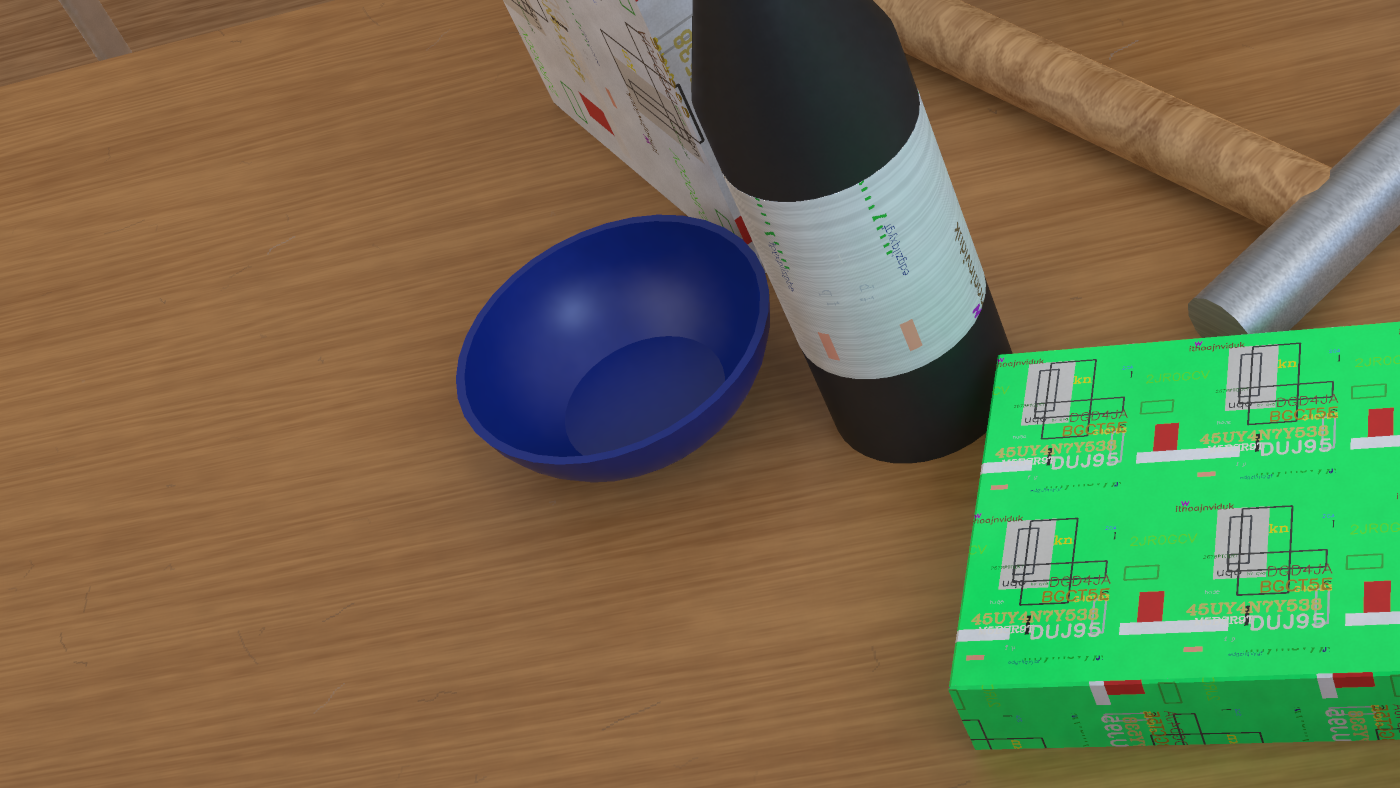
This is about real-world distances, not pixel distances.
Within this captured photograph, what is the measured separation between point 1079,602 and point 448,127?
1.258 feet

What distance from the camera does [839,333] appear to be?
0.735m

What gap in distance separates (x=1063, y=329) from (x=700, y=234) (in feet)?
0.406

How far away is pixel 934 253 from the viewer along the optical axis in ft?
2.369

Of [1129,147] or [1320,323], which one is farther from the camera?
[1129,147]

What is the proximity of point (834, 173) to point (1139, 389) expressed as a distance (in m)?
0.113

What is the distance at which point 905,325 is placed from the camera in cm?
73.1

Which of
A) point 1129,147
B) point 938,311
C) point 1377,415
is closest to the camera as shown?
point 1377,415

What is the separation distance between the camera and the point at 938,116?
0.877 metres

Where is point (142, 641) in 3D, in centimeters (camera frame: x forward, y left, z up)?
(83.4, 18.5, -8.2)

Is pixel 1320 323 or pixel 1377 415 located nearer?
pixel 1377 415

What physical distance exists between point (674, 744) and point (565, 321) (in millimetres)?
174

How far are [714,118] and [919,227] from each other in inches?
2.74

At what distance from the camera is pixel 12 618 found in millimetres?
863

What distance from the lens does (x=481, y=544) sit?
81.2 cm

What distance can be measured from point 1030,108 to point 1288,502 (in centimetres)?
21.4

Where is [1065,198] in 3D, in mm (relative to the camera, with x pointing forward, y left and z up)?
(829, -120, 64)

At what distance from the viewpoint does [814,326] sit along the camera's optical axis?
0.738 metres

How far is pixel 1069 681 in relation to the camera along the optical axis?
663 mm

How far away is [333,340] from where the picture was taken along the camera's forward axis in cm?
90.5

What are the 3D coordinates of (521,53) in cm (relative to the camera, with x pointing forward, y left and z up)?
(98.3, 7.0, 13.3)

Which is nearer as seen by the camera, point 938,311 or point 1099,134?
point 938,311

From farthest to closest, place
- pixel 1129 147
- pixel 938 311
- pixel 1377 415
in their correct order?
1. pixel 1129 147
2. pixel 938 311
3. pixel 1377 415
